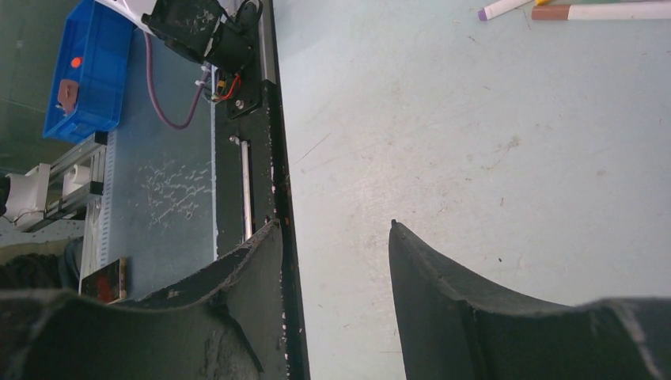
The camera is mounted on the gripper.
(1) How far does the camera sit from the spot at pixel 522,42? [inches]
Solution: 12.8 in.
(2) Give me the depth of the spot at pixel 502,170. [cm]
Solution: 31.6 cm.
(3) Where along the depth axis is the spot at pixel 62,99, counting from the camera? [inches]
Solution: 27.3 in.
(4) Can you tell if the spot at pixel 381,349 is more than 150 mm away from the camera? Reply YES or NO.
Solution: YES.
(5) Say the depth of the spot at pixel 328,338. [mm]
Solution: 384 mm.
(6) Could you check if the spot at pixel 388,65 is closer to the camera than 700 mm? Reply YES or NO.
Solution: YES.
